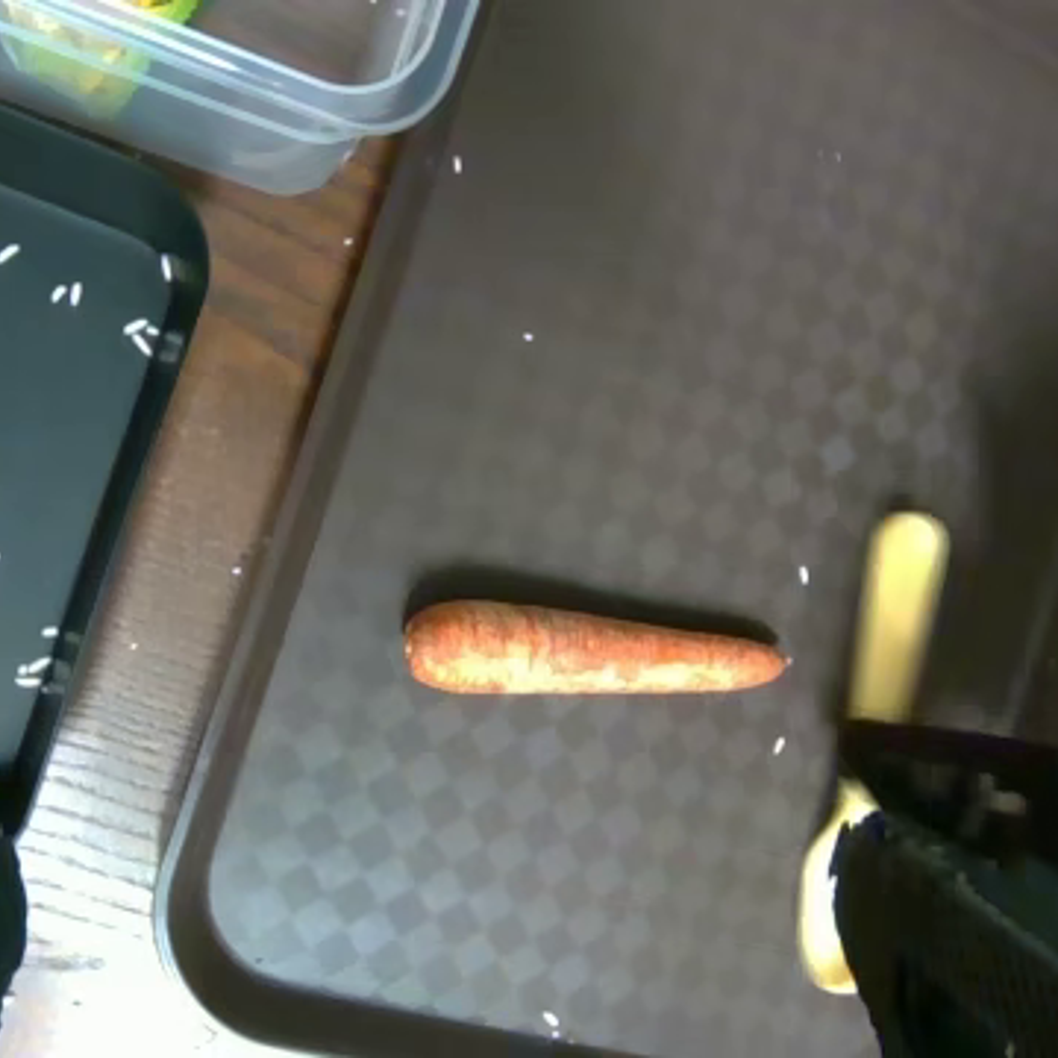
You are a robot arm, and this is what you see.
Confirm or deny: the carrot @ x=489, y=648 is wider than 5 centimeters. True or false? False
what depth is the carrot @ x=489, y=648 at About 282 millimeters from the camera.
